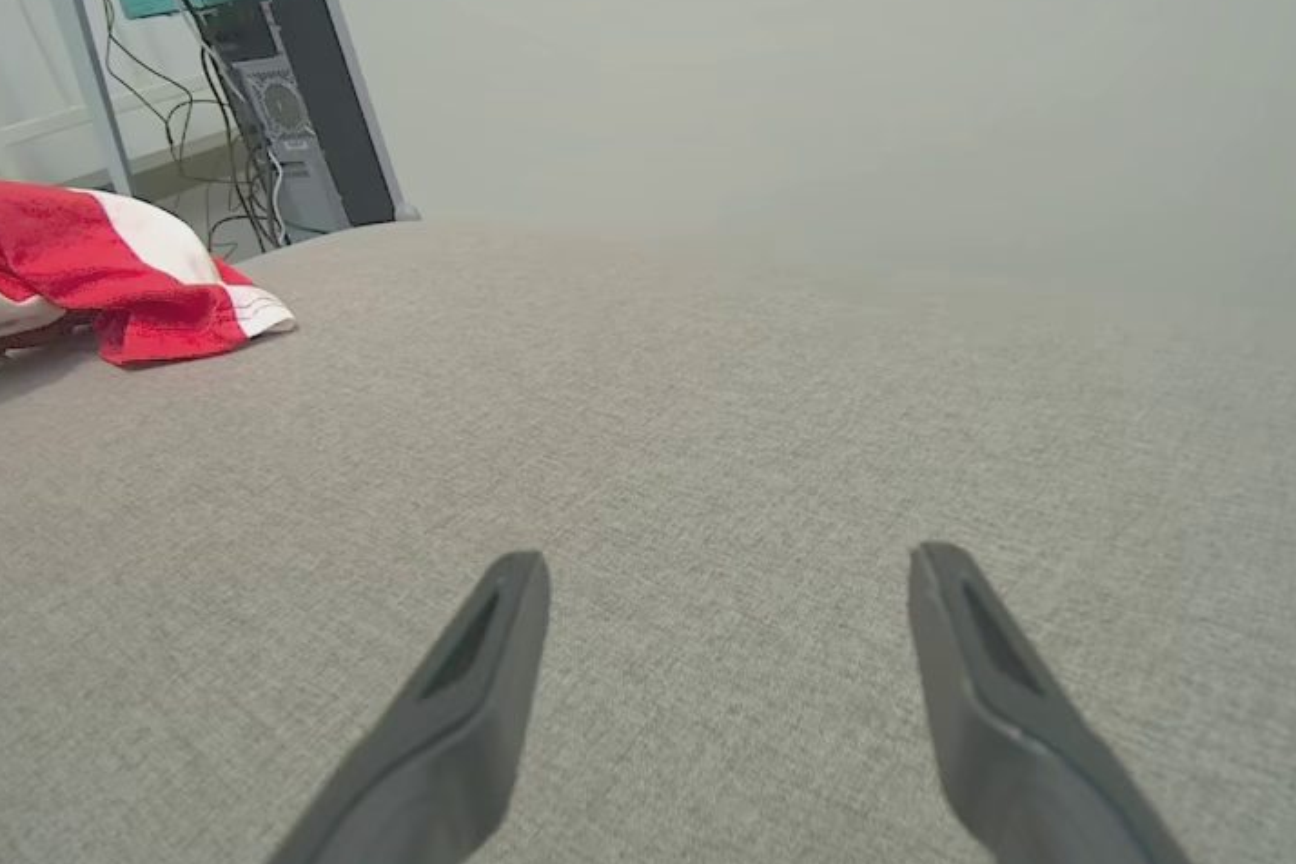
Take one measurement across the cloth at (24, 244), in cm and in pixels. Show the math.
Physical span ≈ 7.2 cm
Endpoints: (3, 349), (37, 186)
Apparent span = sqrt((37 - 3)^2 + (349 - 186)^2) = 167 px
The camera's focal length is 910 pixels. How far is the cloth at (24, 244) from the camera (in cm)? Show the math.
Depth = focal length * physical span / apparent span = 910 * 7.2 / 167 = 39.2 cm
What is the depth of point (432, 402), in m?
0.303
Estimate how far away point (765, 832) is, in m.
0.148
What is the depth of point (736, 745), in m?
0.164
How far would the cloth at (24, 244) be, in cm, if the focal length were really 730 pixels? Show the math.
Depth = focal length * physical span / apparent span = 730 * 7.2 / 167 = 31.5 cm
